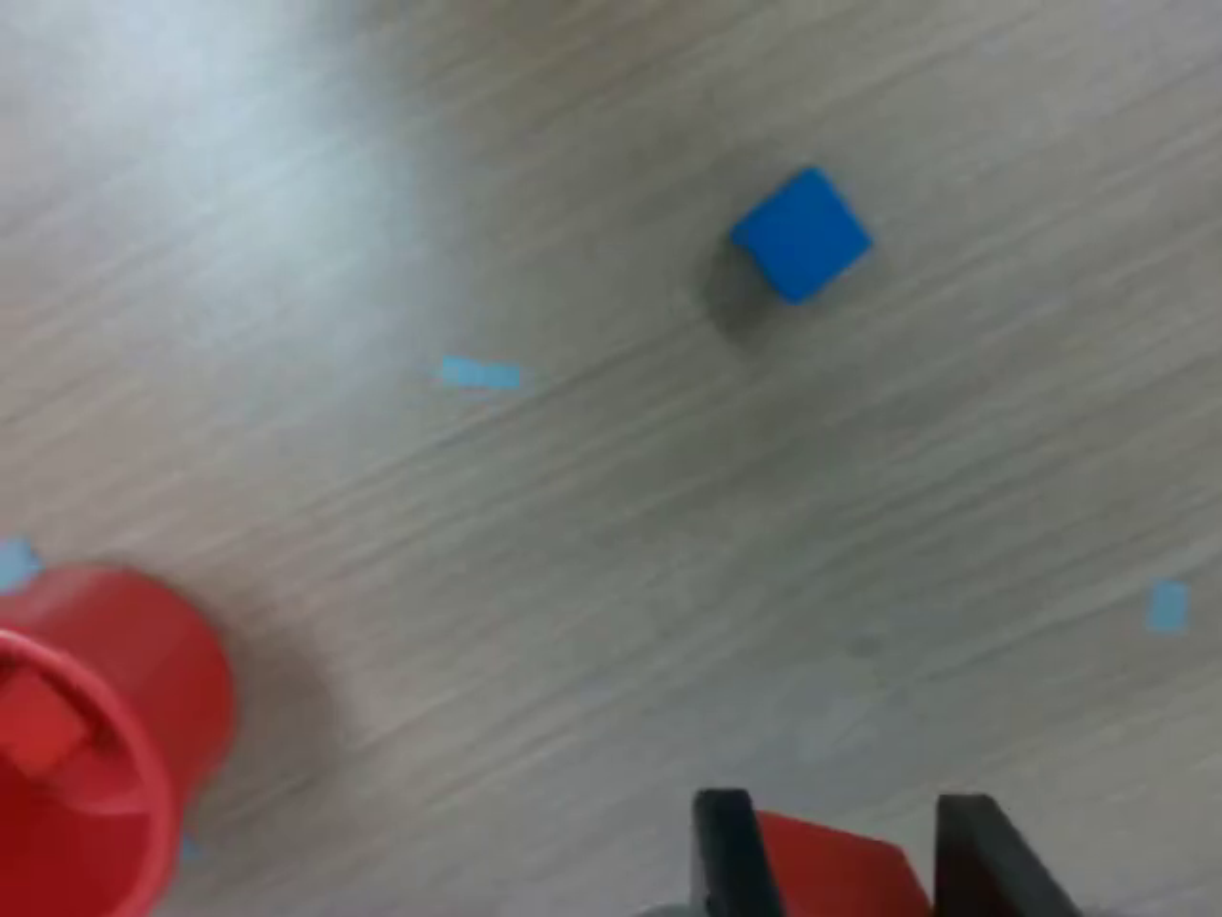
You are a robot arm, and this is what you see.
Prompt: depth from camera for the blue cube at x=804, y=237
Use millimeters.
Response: Roughly 297 mm.

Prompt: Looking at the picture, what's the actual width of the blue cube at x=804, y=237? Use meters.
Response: Roughly 0.026 m.

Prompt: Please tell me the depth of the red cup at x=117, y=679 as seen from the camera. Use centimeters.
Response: Roughly 28.2 cm.

